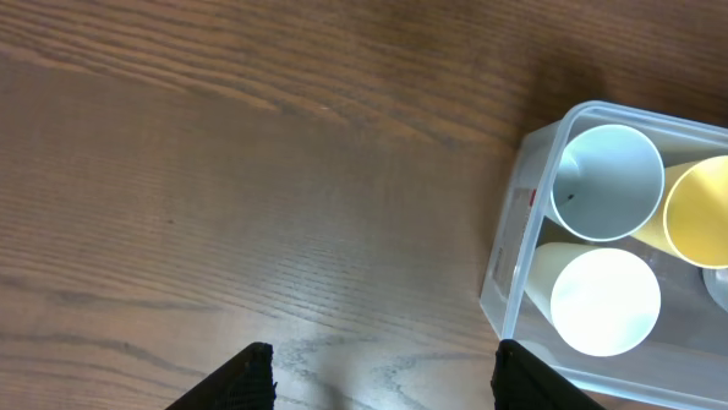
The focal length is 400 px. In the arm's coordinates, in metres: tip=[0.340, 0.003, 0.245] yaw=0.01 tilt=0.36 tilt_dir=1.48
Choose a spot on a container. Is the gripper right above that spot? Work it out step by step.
Container: at (685, 373)
Where the gripper would land: (362, 229)
Gap right in the image ≈ 0.309 m
Gap up in the image ≈ -0.135 m
Image right, in the arm's axes = (cos(yaw), sin(yaw)) = (cos(0.01), sin(0.01)) = (1.000, 0.010)
Image up, in the arm's axes = (-sin(yaw), cos(yaw)) = (-0.010, 1.000)
Move = gap right × image right + gap up × image up = 0.309 × (1.000, 0.010) + (-0.135) × (-0.010, 1.000) = (0.310, -0.132) m
New position = tip + move = (0.340, 0.003) + (0.310, -0.132) = (0.650, -0.129) m
Distance to move = √(0.310² + (-0.132)²) = 0.337 m
Lined up (within 0.02 m)? 0.337 ≥ 0.02, so no
